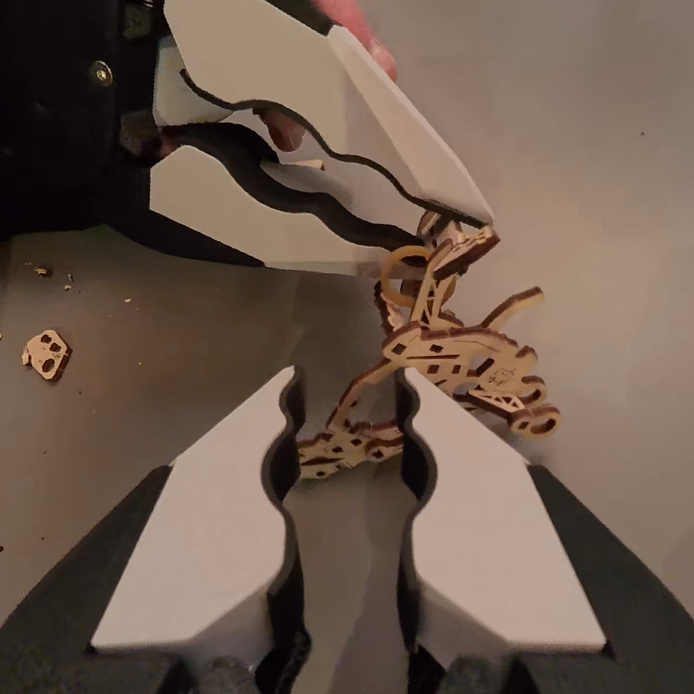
What's the straight distance from the spot at pixel (203, 268) over to the spot at pixel (358, 489)?
A) 45.4 cm
B) 14.3 cm
C) 25.5 cm
B
Which is the closer of the two, the spot at pixel (240, 687) or the spot at pixel (392, 155)?
A) the spot at pixel (392, 155)
B) the spot at pixel (240, 687)
B
How far is the spot at pixel (203, 268) from me, looking through this camera?
A) 49.5 cm
B) 6.5 cm
C) 25.1 cm
D) 12.7 cm
C
